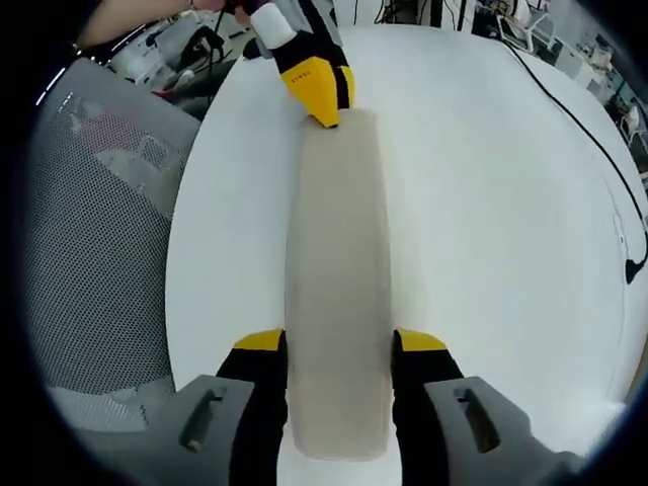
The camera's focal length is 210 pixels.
> Distance of the white worktop at (x=486, y=203) from the lens?
About 134 mm
> depth check: the cutlery case at (x=339, y=294) vs the surface at (x=392, y=105), which is farther
The surface at (x=392, y=105)
> How far is the surface at (x=272, y=64) from where the picture was taken?
About 247 mm
> From this vantage point, how far off is the surface at (x=495, y=233)?
About 127 mm
> In terms of depth, which comes first from the camera: the surface at (x=171, y=124) or the surface at (x=373, y=148)?
The surface at (x=373, y=148)
